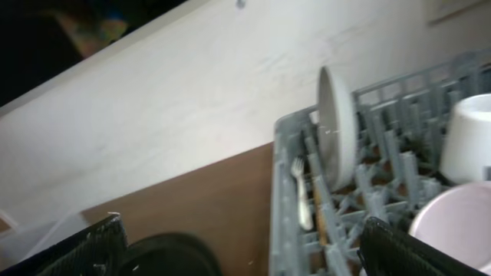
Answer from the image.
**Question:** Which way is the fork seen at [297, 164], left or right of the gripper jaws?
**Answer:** right

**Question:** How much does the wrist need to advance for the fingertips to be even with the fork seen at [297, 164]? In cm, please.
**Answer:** 34.7 centimetres

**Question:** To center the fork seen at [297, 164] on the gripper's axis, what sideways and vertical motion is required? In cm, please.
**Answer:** 10.2 centimetres to the right and 17.8 centimetres down

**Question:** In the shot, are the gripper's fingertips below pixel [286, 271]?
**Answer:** no

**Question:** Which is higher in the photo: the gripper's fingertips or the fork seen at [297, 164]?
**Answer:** the fork seen at [297, 164]

